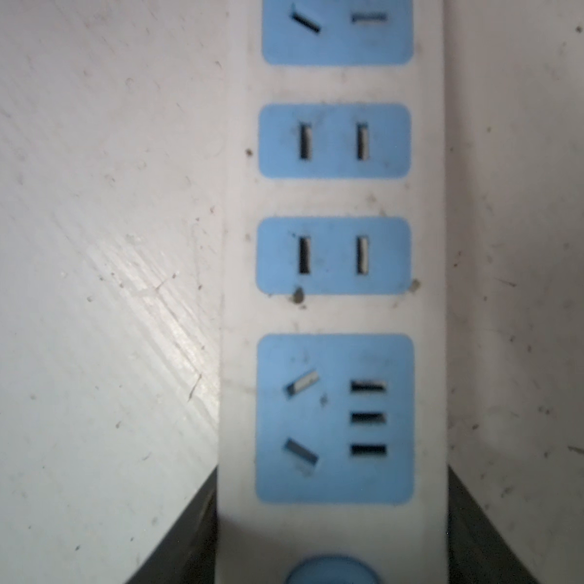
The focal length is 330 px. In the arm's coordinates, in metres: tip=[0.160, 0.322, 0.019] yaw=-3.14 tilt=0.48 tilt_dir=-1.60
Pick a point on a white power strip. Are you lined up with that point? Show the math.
White power strip: at (333, 489)
Where the gripper would land: (329, 474)
Error right in the picture ≈ 0.000 m
Error up in the picture ≈ 0.009 m, ignoring height (the point only appears below the landing spot because of the viewpoint)
Picture right, in the arm's axes = (cos(yaw), sin(yaw)) = (cos(-3.14), sin(-3.14)) = (-1.000, -0.002)
Picture up, in the arm's axes = (-sin(yaw), cos(yaw)) = (0.002, -1.000)
Move = error right × picture right + error up × picture up = 0.000 × (-1.000, -0.002) + 0.009 × (0.002, -1.000) = (0.000, -0.009) m
New position = tip + move = (0.160, 0.322) + (0.000, -0.009) = (0.160, 0.313) m
Length of the move = √(0.000² + (-0.009)²) = 0.009 m
Lined up (within 0.02 m)? 0.009 < 0.02, so yes
